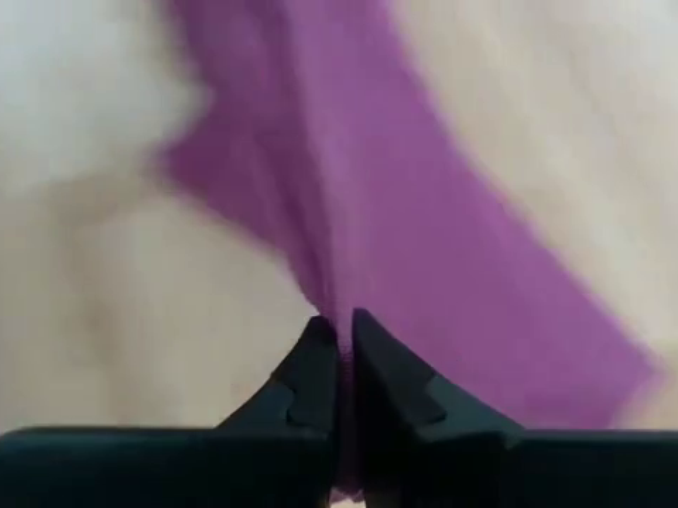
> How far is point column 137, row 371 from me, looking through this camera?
19.7 centimetres or so.
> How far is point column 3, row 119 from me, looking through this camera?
22.5 centimetres or so.
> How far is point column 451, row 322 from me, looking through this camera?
19.0 centimetres or so.
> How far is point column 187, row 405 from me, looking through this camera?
19.3 centimetres or so.
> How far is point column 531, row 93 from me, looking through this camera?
20.9 centimetres or so.
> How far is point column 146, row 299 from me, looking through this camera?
20.3 centimetres or so.
